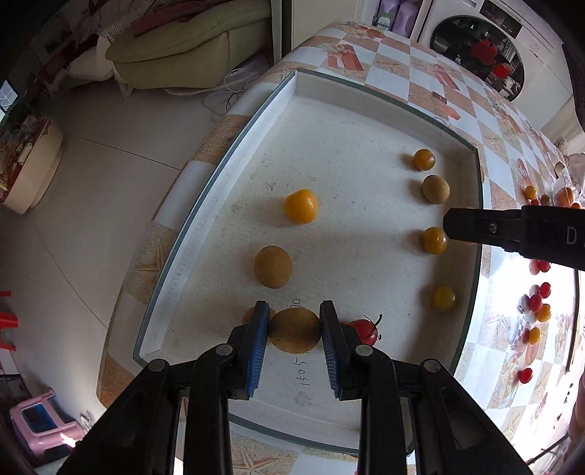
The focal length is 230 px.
How far off is the point at (224, 99) from whoever took this picture? Answer: ~953 millimeters
the point at (191, 79) vs the point at (248, 283), which is further away Answer: the point at (191, 79)
How distant is the point at (191, 79) from the point at (384, 323)? Answer: ~1205 millimeters
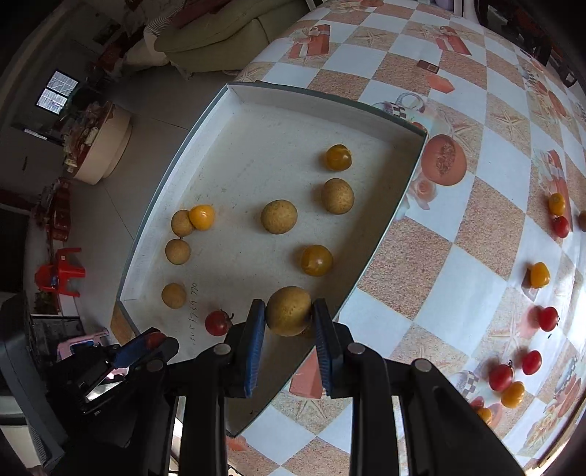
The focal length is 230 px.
How far off is the point at (111, 131) from whoever took this picture? Answer: ~1237 millimeters
How distant is the point at (455, 156) from the point at (393, 339)? Answer: ~161 millimeters
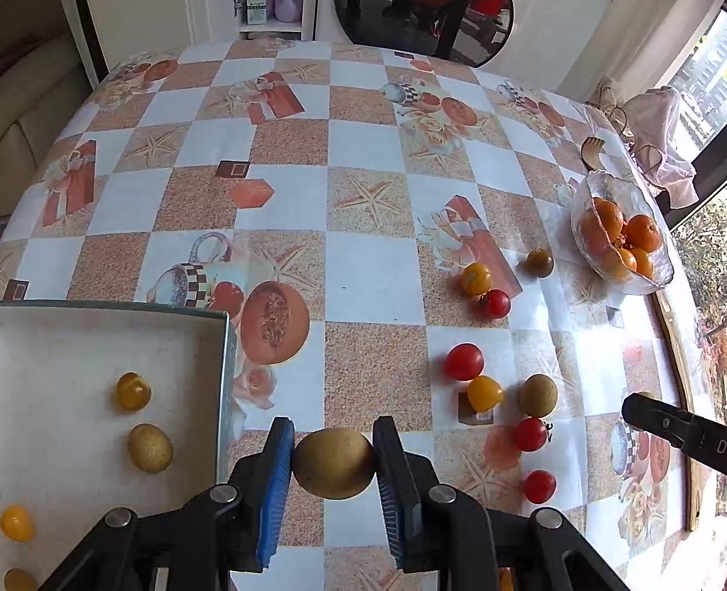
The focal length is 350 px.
How far off is the point at (559, 391) from whoever took this picture? Answer: ~221 millimeters
How distant is the point at (537, 409) from the point at (390, 64)? Answer: ~403 millimeters
